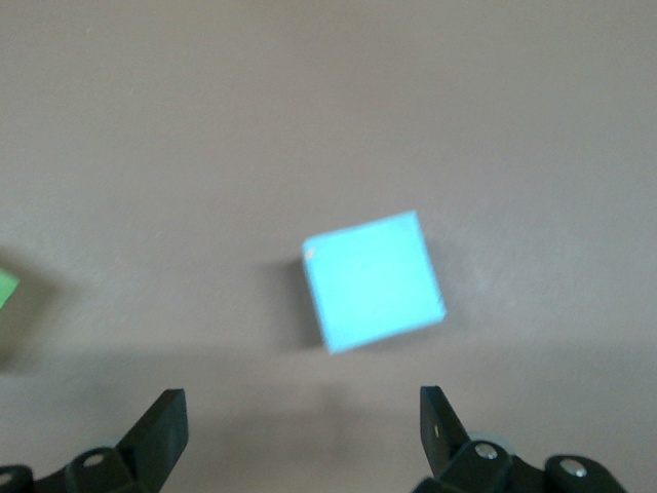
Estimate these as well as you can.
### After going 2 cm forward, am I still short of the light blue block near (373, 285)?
yes

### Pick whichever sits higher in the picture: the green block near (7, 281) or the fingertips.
the green block near (7, 281)

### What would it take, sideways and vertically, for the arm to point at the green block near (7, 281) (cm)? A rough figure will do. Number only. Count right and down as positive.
-19, -3

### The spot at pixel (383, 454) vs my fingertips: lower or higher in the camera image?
lower

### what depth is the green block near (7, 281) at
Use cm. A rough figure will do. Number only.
24

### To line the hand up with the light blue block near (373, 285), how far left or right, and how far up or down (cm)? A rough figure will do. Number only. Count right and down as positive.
+3, -4

